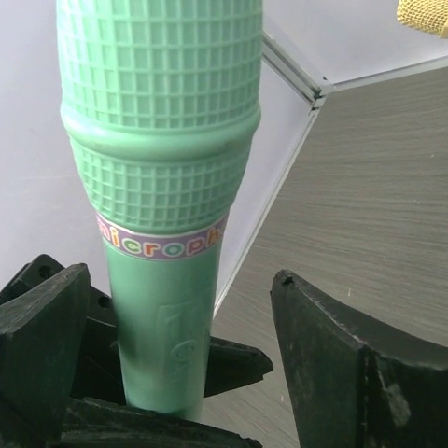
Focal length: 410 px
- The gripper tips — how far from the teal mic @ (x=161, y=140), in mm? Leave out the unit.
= 82
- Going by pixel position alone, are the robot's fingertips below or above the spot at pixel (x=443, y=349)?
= above
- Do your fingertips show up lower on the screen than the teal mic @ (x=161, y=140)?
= yes
